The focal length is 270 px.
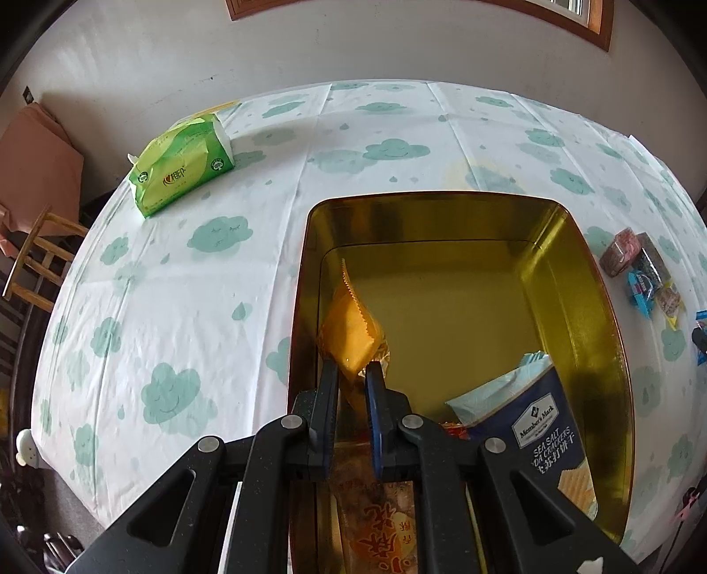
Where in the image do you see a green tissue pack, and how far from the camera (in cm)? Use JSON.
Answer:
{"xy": [181, 164], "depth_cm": 23.2}

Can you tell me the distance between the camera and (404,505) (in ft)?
0.30

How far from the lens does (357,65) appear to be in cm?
76.6

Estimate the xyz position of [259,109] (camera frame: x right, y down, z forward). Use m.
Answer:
(-0.155, -0.321, 0.357)

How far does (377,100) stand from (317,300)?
1.105 ft

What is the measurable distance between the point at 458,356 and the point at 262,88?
1260 mm

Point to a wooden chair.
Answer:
(40,261)

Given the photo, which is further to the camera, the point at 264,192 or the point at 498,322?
the point at 264,192

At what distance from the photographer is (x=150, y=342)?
18.2 centimetres

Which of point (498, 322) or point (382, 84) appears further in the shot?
point (382, 84)

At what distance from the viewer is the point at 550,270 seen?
163mm

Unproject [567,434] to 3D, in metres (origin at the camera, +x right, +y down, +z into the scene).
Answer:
(0.106, 0.066, 0.090)

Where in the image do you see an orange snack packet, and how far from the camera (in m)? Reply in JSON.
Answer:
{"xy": [351, 327], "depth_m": 0.117}

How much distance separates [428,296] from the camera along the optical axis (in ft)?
0.57

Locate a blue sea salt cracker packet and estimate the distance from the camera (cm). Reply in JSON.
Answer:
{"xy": [544, 424], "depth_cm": 9.2}

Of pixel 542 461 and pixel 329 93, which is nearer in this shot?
pixel 542 461

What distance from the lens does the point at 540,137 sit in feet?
0.84

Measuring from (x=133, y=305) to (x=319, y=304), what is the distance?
19.5 centimetres

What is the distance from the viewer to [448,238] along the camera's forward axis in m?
0.18

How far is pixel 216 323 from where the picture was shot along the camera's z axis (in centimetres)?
18.2

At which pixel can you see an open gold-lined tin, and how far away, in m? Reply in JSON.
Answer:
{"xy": [575, 274], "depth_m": 0.134}

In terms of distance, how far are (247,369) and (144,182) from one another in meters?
0.26
